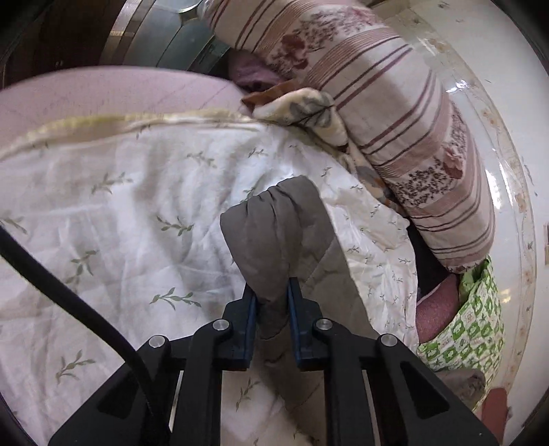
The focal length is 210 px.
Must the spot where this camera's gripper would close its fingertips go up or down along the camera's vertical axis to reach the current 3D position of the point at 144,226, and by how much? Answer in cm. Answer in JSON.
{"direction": "up", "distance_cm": 3.7}

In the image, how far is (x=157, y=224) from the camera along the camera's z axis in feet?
0.34

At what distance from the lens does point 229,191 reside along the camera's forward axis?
6.03 inches

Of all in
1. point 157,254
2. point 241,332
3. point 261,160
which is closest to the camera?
point 241,332

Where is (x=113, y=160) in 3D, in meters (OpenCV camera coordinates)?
(-0.092, -0.040, 0.091)

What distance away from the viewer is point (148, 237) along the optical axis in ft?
0.32

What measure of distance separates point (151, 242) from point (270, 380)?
0.376ft

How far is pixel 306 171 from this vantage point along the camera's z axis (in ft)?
0.79

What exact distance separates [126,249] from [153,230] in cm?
2.0

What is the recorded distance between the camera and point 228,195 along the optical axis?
151 millimetres

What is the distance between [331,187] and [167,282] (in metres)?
0.23

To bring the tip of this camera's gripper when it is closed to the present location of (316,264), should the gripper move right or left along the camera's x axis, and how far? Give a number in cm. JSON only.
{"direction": "right", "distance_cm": 2.7}

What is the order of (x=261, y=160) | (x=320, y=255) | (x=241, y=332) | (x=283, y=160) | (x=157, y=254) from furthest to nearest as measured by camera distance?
(x=283, y=160) > (x=261, y=160) > (x=320, y=255) > (x=157, y=254) > (x=241, y=332)

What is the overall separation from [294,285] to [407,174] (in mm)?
291

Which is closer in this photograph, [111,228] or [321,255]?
[111,228]

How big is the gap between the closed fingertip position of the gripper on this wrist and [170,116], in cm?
14.7

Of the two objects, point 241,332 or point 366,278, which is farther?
point 366,278

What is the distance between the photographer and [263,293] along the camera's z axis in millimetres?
108

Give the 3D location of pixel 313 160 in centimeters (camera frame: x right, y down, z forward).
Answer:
(5.2, -8.8, 25.6)

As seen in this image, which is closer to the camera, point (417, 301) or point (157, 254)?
point (157, 254)

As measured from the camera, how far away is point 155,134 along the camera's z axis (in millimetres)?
119

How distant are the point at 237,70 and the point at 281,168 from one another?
0.723 feet

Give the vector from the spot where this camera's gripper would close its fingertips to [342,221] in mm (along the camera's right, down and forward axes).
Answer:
(87, -45, 123)

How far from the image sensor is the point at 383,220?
305 millimetres

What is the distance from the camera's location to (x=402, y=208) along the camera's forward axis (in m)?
0.33

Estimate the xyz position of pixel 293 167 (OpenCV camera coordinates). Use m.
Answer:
(0.022, -0.069, 0.227)

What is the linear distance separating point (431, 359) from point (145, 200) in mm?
593
